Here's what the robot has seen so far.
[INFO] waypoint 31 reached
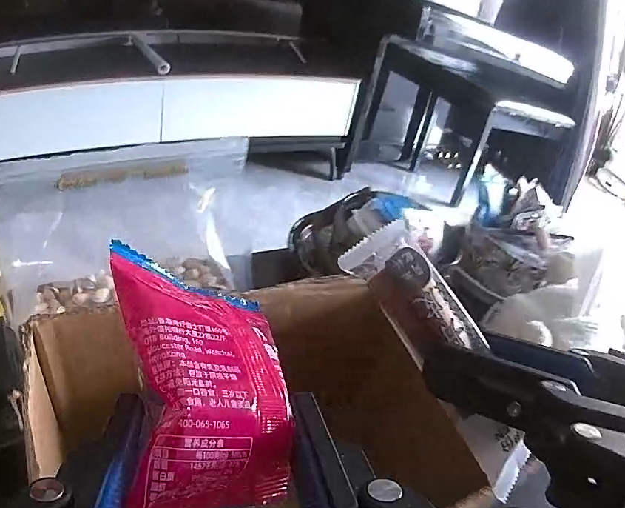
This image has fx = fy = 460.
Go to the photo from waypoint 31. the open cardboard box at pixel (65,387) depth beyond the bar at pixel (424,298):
2.5 inches
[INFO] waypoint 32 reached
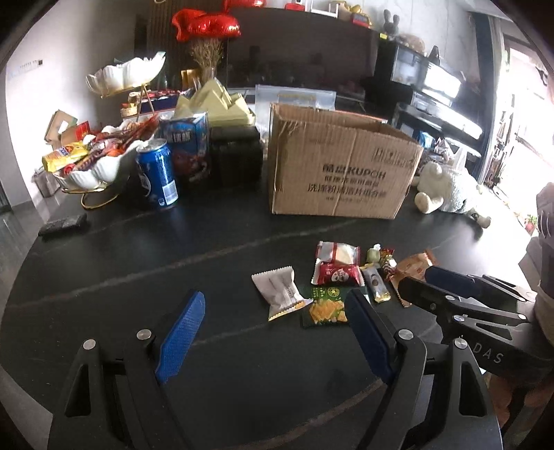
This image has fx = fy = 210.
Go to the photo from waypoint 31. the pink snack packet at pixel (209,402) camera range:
3.7 inches
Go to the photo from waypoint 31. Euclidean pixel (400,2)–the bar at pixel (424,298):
55.3 inches
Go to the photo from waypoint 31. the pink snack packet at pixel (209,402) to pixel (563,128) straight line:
89.3 inches
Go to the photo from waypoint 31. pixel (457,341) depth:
6.0 inches
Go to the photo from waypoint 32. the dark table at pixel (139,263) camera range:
9.9 inches
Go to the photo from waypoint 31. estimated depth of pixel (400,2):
50.1 inches
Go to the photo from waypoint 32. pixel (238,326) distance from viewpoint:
8.3 inches
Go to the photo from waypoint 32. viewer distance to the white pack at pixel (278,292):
8.5 inches
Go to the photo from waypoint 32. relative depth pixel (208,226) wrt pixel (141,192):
-2.0 inches
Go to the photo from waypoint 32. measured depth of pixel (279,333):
8.2 inches
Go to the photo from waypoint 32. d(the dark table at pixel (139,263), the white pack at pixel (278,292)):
7.7 inches
